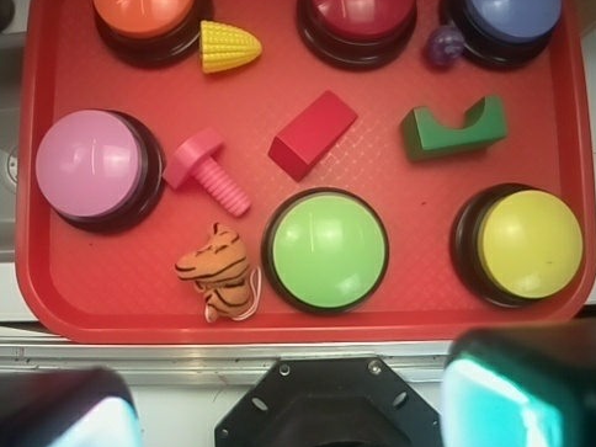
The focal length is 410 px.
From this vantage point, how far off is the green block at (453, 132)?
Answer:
around 267 mm
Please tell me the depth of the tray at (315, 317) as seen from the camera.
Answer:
around 278 mm
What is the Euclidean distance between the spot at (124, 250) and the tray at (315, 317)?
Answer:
around 142 mm
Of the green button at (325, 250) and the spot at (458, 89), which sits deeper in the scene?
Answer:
the spot at (458, 89)
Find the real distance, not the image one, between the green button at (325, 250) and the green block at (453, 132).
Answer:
around 115 mm
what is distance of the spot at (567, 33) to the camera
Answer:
around 295 mm
